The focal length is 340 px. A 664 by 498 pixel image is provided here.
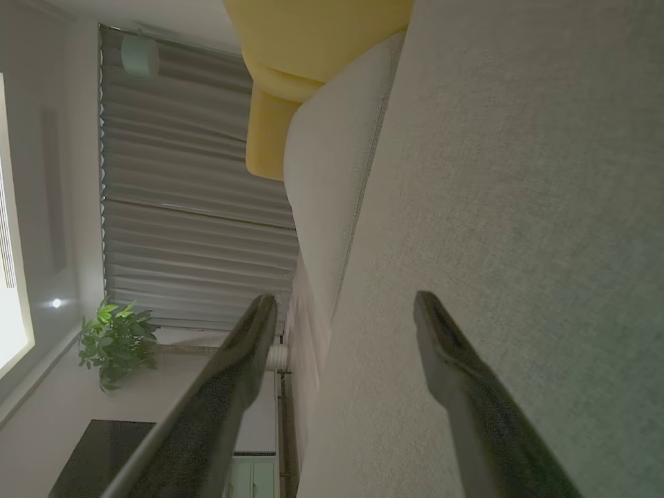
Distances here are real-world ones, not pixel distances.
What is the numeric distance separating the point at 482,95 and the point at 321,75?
48.26 inches

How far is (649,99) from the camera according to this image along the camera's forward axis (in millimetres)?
107

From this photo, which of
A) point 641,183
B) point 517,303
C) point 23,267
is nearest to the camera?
point 641,183

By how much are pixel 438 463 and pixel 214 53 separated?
380.2 centimetres

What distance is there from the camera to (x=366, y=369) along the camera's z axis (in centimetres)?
28.1

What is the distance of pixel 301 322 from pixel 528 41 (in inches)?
115.90

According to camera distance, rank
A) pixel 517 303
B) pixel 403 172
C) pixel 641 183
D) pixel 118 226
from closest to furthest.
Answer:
1. pixel 641 183
2. pixel 517 303
3. pixel 403 172
4. pixel 118 226

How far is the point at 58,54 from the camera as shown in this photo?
3011mm

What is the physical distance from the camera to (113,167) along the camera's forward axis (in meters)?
3.438

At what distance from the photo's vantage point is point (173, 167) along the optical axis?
351.7 cm

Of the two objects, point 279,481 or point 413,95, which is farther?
point 279,481

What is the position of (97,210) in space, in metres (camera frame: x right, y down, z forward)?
(-2.352, -0.383, 3.488)

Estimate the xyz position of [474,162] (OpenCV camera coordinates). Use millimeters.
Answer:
(78, -47, 189)

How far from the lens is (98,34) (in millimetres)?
3078

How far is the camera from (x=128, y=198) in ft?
11.609

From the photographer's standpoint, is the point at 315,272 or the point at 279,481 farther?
the point at 279,481

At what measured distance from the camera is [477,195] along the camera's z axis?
0.181m

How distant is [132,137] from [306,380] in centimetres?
282.8

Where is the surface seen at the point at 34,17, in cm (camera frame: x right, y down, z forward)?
(-225.7, -176.2, 264.2)

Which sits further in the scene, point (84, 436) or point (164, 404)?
point (164, 404)

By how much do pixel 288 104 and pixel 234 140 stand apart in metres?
1.115

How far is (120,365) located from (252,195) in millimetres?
2074

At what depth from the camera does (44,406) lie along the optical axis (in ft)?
8.747
